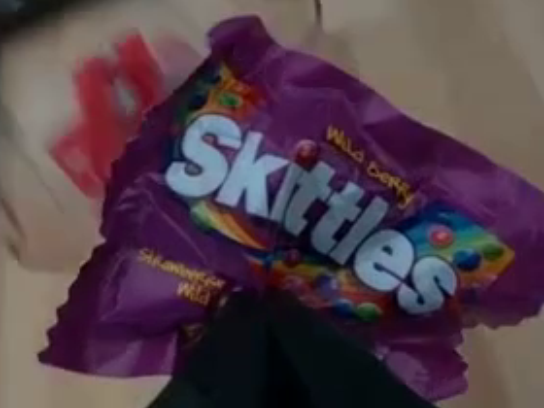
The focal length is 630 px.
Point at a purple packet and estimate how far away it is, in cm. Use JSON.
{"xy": [286, 187], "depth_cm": 10.5}
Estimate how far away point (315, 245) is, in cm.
10.9
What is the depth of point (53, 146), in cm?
42.9
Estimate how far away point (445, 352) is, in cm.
11.7
